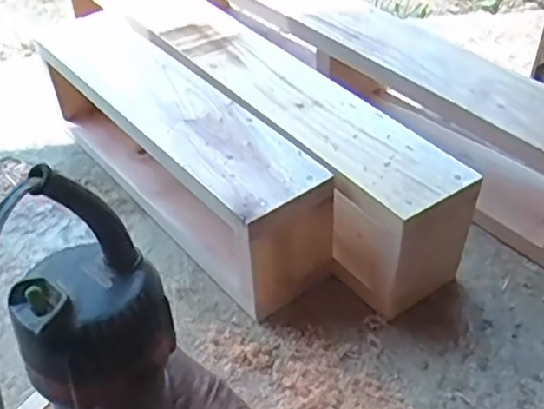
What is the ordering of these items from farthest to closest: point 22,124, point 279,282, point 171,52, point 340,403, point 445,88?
point 22,124 > point 171,52 > point 445,88 > point 279,282 > point 340,403

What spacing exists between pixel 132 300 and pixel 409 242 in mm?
363

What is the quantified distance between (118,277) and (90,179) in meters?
0.58

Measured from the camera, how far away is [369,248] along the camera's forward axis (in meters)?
0.74

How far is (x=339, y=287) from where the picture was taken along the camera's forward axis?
29.12 inches

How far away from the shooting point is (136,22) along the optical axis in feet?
2.99

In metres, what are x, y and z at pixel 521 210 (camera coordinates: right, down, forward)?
(0.304, 0.007, 0.778)

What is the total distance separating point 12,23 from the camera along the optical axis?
56.71 inches

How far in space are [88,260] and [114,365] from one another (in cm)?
5.7

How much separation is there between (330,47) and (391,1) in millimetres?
673

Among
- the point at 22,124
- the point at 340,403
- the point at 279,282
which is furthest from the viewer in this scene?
the point at 22,124

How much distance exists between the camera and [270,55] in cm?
82.8

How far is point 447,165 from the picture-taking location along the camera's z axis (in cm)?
64.8

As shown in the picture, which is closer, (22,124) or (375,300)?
(375,300)

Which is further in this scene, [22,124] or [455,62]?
[22,124]

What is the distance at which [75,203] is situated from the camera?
0.986ft

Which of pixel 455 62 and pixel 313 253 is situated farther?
pixel 455 62

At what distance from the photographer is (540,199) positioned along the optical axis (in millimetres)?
755

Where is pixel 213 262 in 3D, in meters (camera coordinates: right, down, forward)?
(-0.066, 0.066, 0.742)

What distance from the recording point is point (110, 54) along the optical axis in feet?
2.67

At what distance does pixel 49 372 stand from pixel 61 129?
70.4 cm

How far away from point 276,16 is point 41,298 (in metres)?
0.69

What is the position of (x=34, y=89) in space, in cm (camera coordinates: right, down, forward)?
(-37.1, -18.0, 103.5)
